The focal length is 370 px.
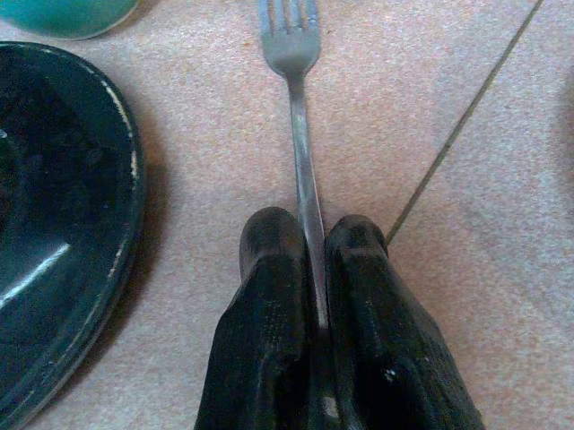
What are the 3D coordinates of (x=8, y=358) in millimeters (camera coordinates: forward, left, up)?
(97, 77, -39)

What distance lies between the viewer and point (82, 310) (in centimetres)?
9.8

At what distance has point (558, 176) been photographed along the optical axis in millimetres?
105

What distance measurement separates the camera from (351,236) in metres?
0.095

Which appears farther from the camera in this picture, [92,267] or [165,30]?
[165,30]

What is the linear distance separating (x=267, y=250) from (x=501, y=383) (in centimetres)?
6.6

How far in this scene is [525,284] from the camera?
95mm

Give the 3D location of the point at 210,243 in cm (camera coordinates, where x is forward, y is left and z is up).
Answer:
(11.1, 2.5, -0.9)

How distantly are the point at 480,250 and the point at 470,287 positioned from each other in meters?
0.011

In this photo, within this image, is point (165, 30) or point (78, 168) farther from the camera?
point (165, 30)

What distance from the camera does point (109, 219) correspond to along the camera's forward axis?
0.353 feet

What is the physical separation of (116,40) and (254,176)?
3.74 inches

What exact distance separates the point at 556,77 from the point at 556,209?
0.049 meters

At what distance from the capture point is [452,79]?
0.124m

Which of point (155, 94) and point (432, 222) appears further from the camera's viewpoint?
point (155, 94)

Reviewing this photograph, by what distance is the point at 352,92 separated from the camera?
0.414 feet

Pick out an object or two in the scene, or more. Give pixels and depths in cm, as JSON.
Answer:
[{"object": "steel fork", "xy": [300, 135], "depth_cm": 11.9}, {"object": "black round dish", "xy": [55, 225], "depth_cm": 11.1}]

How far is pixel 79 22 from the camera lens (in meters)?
0.141
